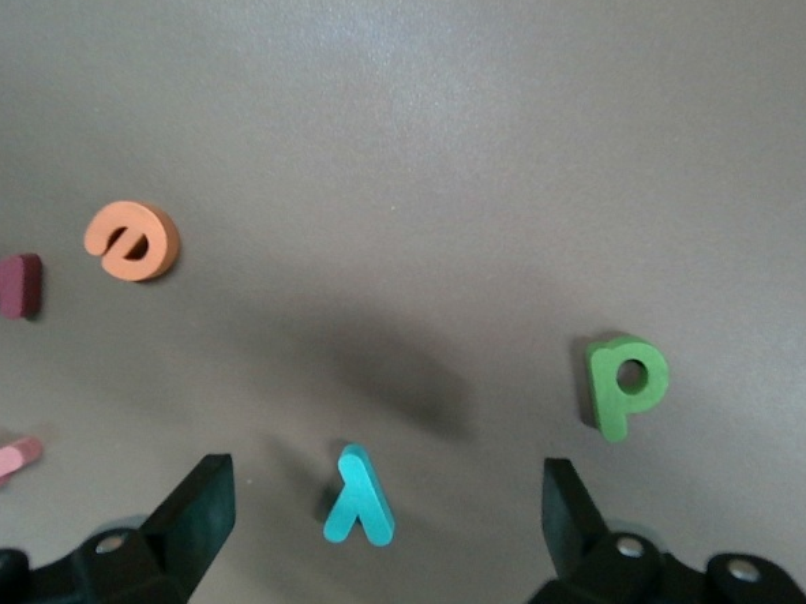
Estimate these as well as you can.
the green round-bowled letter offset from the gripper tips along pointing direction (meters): 0.009
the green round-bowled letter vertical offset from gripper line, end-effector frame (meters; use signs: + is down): -0.019
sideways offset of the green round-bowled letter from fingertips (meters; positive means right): 0.071
